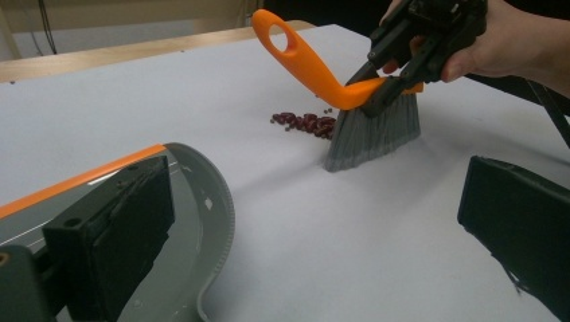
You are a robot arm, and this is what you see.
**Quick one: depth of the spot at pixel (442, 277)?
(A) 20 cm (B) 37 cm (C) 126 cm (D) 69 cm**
A

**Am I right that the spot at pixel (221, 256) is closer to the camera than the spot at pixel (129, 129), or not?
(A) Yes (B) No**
A

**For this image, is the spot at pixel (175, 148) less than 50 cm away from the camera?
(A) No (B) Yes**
B

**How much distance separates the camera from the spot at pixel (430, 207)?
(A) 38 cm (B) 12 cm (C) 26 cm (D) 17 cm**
C

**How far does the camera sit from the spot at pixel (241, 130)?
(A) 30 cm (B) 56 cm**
A

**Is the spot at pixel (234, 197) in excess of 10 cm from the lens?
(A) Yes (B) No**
A

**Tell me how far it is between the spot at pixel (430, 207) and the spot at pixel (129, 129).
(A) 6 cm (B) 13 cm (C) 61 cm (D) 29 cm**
D

